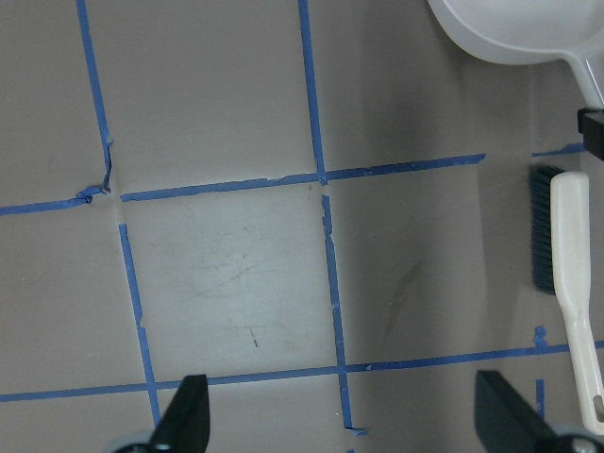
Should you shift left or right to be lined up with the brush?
Confirmed: right.
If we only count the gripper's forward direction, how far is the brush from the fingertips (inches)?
About 11.6 inches.
